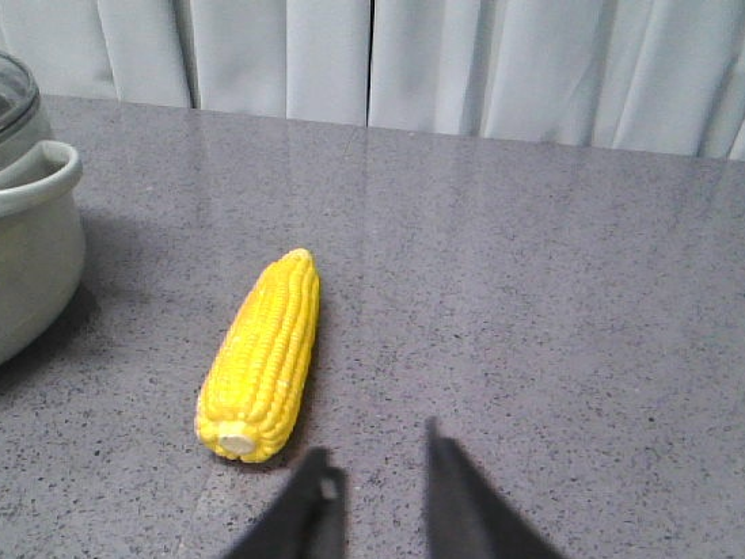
To push the pot at x=11, y=227 off the nearer of the photo's left and right edges, which side of it do I poke, left or right?
A) right
B) left
Answer: A
Say the yellow corn is blown rightward. Does it drift toward the edge or the middle of the image?
A) the edge
B) the middle
Answer: B
For the yellow corn to come late in a sideways sweep across the picture, which side should the sweep start on, left or right?
A) right
B) left
Answer: A
